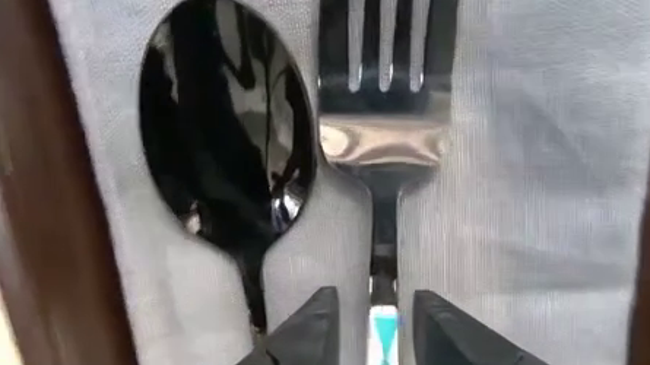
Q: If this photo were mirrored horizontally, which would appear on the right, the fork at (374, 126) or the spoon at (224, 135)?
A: The spoon
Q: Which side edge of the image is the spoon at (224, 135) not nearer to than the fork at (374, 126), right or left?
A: Right
